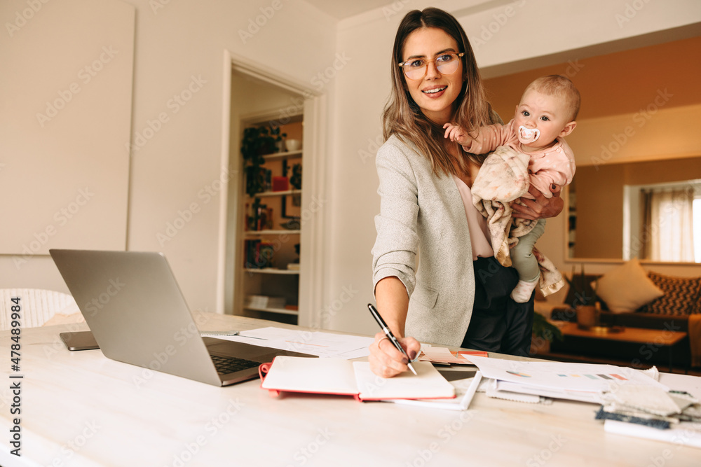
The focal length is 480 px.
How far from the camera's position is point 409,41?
4.47 ft

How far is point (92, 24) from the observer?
8.27 ft

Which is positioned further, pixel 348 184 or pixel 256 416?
pixel 348 184

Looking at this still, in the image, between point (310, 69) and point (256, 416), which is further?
point (310, 69)

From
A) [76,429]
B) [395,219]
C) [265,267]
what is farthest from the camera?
[265,267]

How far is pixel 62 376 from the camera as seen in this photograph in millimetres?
855

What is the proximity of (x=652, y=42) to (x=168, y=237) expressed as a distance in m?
3.27

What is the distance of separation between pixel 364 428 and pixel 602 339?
14.6 feet

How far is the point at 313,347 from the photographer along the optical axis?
1.11 m

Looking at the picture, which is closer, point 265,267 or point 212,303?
point 212,303

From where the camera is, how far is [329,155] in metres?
4.25

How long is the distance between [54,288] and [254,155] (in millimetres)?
3127

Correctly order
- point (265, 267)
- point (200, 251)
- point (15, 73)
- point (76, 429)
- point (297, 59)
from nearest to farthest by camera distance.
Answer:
point (76, 429) → point (15, 73) → point (200, 251) → point (297, 59) → point (265, 267)

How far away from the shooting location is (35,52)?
2.30 metres

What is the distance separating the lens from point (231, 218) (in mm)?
5426

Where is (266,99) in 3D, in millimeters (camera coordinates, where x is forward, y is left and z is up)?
(5035, 872, 1394)

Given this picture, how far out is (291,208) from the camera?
5.25 meters

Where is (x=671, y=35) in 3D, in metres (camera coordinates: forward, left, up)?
(2.97, -1.97, 1.22)

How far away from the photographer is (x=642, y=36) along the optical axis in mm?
2975

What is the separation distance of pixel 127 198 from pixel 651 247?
589 centimetres

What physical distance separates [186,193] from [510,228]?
2.24 metres

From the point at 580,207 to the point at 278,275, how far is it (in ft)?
13.5

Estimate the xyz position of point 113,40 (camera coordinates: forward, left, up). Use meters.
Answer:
(2.62, 1.28, 1.05)
